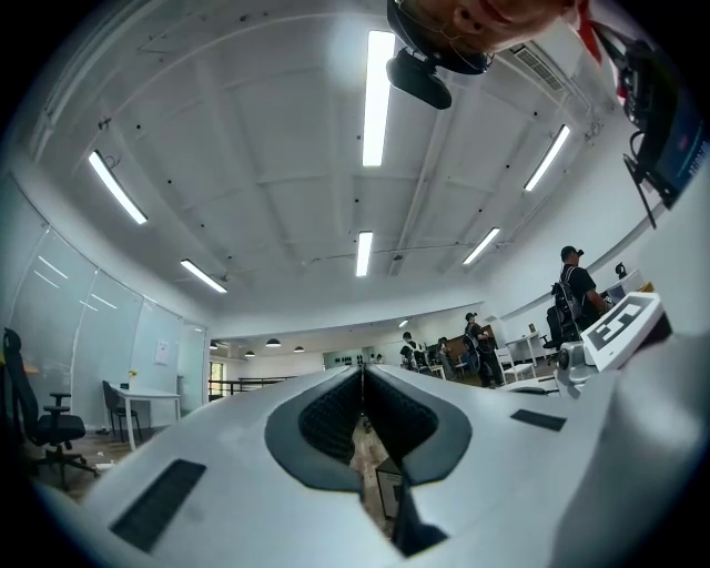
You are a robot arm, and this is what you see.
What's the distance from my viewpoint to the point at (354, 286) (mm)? 4489mm.
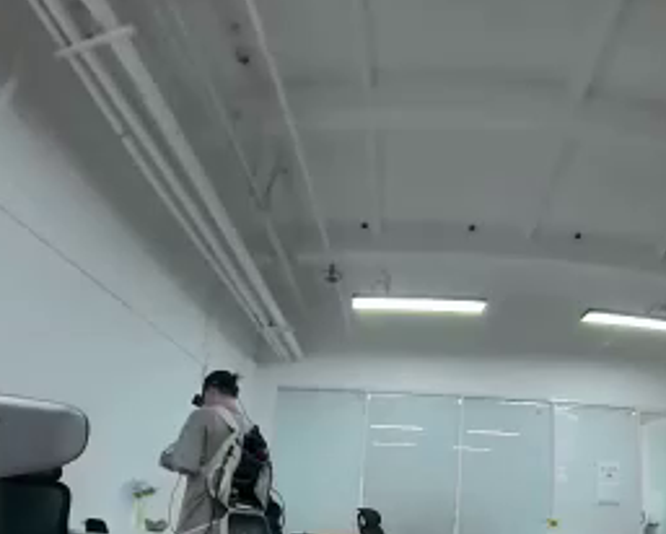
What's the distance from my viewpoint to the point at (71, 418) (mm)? 125mm.
